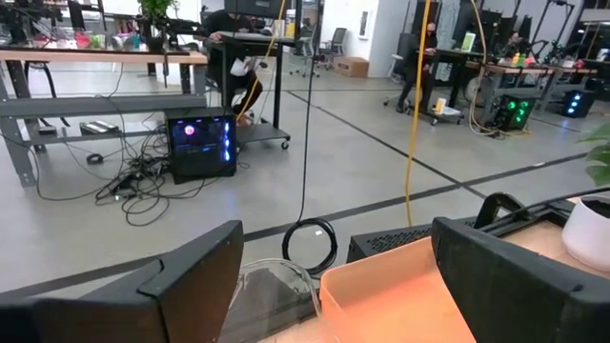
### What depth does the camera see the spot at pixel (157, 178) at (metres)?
About 2.246 metres.

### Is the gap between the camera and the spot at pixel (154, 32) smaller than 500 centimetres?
Yes

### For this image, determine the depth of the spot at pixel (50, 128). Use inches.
That's 88.6 inches.

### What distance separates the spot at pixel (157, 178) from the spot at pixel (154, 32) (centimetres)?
Close to 101.5 centimetres.

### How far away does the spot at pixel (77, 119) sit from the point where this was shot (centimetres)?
It's about 242.9 centimetres away.

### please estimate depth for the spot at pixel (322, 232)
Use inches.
Roughly 70.2 inches from the viewpoint.

